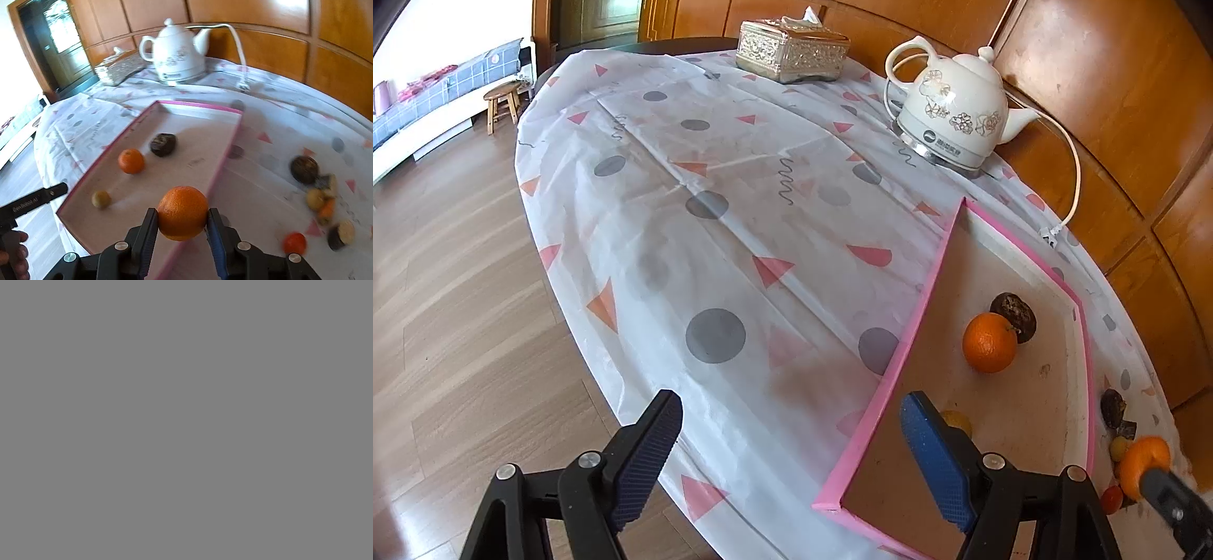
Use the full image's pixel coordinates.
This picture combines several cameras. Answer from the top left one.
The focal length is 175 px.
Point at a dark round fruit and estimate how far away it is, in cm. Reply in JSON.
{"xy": [163, 144], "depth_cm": 26.9}
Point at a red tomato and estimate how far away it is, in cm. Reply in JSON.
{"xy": [294, 242], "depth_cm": 15.1}
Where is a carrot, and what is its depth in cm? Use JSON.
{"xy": [327, 209], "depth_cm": 16.7}
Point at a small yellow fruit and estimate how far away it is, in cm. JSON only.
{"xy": [100, 199], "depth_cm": 22.9}
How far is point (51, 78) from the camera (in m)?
2.811
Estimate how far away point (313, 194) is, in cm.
18.2
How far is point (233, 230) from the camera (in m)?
0.091
